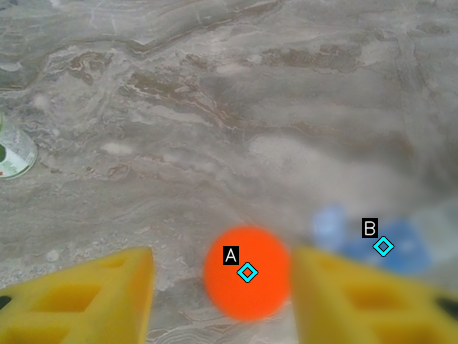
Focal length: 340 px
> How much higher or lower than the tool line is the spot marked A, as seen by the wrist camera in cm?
It's 7.6 cm down.
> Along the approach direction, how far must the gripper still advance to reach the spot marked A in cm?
That'd be 6.9 cm.
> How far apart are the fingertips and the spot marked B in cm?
Around 23.4 cm to the spot marked B.
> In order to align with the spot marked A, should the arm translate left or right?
My answer: right.
